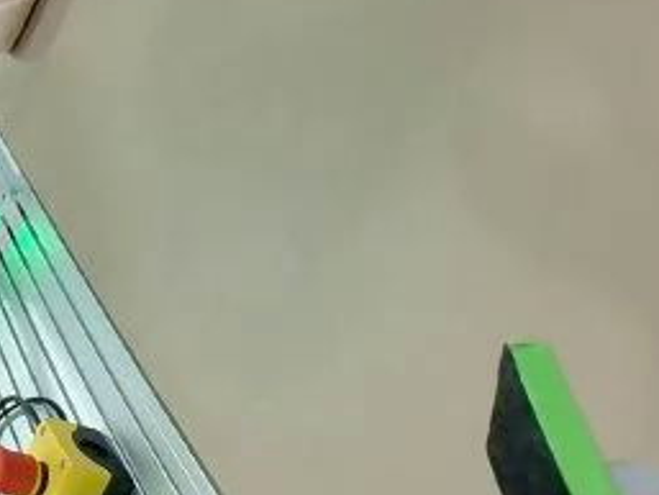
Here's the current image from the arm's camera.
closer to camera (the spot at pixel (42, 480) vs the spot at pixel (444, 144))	The spot at pixel (444, 144).
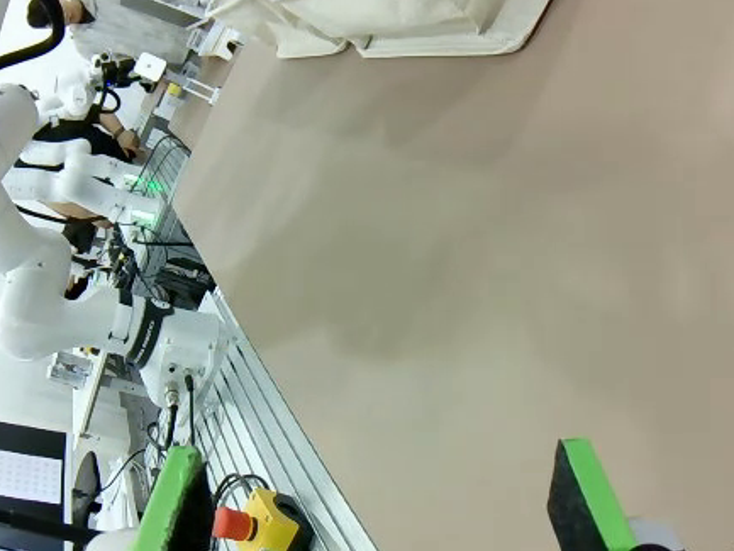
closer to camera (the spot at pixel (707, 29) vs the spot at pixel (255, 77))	The spot at pixel (707, 29).
